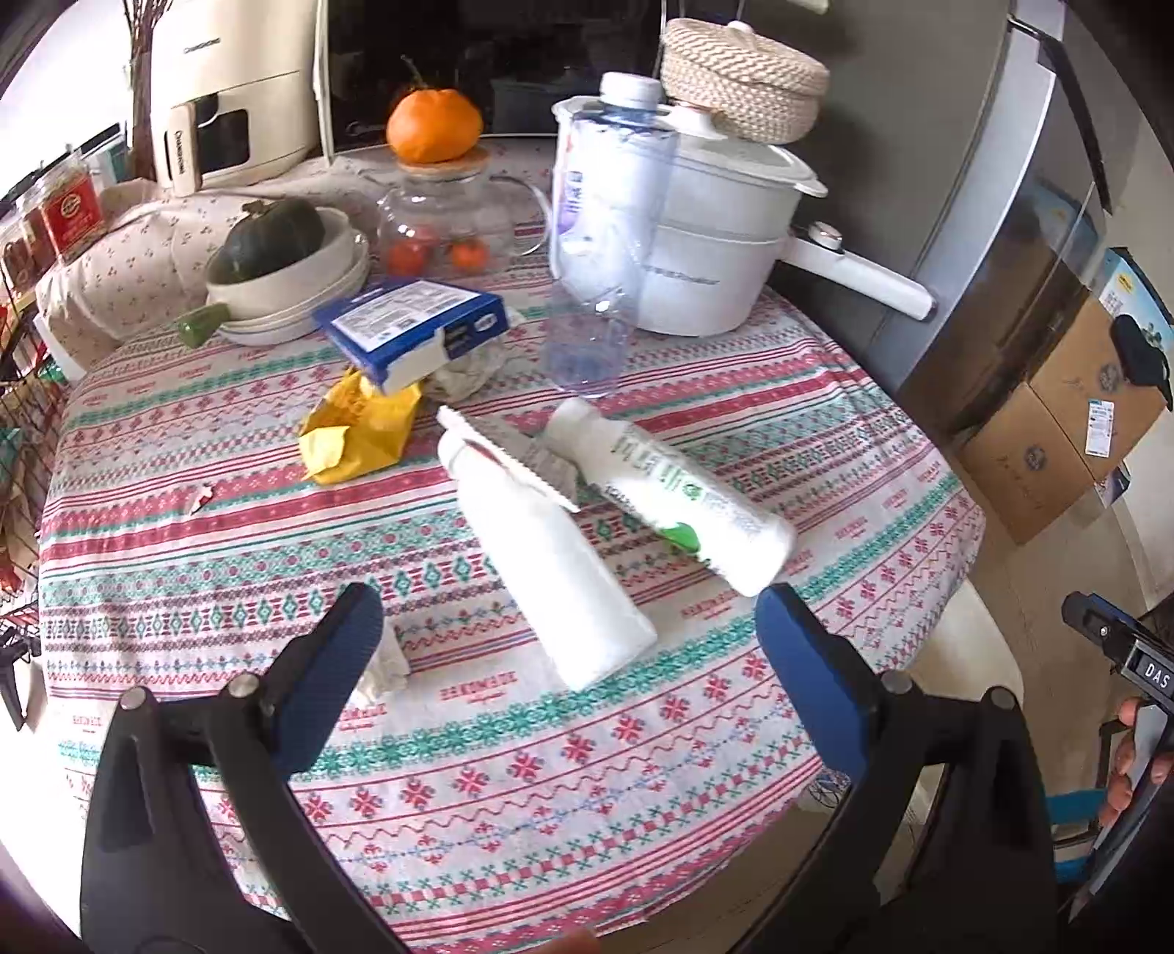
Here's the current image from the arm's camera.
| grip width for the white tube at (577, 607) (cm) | 4.6 |
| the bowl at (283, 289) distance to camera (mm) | 290 |
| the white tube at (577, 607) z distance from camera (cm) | 20.2 |
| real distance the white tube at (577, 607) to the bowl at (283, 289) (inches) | 12.7 |
